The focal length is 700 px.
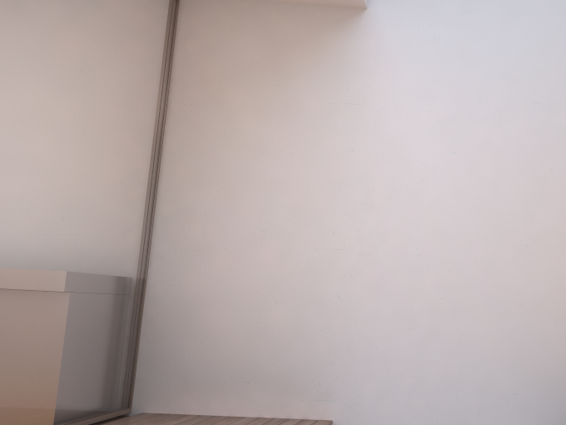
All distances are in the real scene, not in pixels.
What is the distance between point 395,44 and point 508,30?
0.69 m

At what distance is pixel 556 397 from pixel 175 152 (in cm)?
269

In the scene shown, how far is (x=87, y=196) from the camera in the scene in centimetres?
392

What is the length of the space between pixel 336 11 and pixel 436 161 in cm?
111

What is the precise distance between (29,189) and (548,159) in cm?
260

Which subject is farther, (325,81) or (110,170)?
(325,81)

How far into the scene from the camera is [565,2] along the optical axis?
13.5 ft

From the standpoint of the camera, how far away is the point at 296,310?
427 cm

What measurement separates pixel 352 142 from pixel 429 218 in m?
0.65

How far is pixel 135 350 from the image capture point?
14.6 ft

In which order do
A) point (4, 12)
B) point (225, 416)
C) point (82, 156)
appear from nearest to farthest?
point (4, 12), point (82, 156), point (225, 416)

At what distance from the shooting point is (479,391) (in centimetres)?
392

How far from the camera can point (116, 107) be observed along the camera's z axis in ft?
13.5

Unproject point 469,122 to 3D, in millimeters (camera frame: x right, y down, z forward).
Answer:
(1070, -551, 4157)

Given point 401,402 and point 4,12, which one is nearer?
point 4,12

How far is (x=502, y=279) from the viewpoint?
156 inches

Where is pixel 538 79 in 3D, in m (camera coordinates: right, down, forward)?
(1.47, -0.83, 4.08)

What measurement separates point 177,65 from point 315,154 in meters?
0.98

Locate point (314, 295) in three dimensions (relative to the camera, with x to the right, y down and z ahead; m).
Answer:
(0.18, 0.48, 4.25)

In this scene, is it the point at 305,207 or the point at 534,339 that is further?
the point at 305,207

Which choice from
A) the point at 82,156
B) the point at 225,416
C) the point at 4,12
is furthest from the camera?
the point at 225,416

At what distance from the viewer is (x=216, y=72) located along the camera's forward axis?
4.60 meters

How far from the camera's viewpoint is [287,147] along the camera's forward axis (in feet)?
14.5
